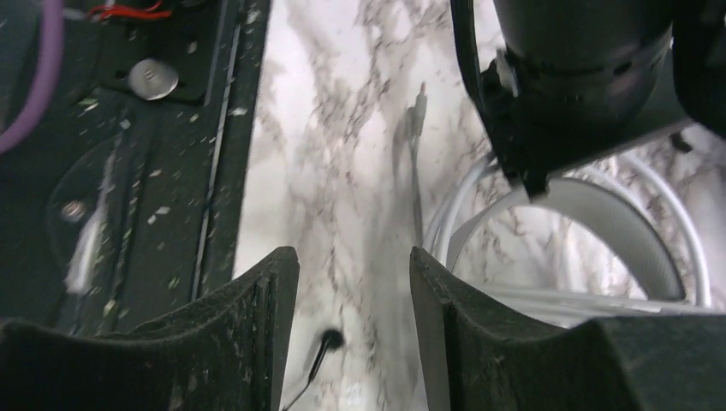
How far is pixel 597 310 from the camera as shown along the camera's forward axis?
0.724 ft

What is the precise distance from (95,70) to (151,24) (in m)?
0.052

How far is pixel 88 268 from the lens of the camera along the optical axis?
0.226 meters

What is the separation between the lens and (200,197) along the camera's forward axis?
255mm

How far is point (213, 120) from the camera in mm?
268

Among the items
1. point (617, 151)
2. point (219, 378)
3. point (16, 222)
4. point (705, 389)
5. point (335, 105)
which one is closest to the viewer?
point (705, 389)

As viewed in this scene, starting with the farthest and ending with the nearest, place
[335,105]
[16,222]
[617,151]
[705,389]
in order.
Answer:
[335,105] > [16,222] > [617,151] > [705,389]

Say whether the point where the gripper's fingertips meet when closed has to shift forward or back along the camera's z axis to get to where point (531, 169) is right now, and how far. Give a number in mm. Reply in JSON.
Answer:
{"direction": "forward", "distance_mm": 31}

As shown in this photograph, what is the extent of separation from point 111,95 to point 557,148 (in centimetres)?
27.9

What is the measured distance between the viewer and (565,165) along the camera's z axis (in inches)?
6.82

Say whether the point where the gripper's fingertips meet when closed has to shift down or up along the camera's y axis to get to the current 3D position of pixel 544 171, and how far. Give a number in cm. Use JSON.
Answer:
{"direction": "up", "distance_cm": 3.6}

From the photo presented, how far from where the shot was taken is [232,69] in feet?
0.922

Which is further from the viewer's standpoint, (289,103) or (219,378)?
(289,103)

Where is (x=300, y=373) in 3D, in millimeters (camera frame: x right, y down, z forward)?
(-43, 110, 246)

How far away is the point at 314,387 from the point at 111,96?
24.0cm

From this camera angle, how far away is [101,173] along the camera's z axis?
0.785ft

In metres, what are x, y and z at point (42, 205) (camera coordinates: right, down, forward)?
(-0.199, -0.002, 0.226)

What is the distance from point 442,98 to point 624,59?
0.210 metres

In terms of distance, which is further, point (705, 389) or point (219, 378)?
point (219, 378)

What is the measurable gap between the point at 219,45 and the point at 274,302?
24.3 cm

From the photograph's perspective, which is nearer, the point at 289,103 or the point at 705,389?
the point at 705,389

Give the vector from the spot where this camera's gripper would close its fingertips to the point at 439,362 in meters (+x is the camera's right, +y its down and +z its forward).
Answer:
(0.023, 0.017, -0.063)

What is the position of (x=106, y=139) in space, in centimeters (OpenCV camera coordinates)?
(-17.2, -4.6, 24.5)

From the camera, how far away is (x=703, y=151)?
1.305ft

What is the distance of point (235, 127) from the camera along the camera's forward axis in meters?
0.272

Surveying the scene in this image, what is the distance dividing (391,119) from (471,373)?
0.873 ft

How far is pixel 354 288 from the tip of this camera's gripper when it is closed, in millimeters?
125
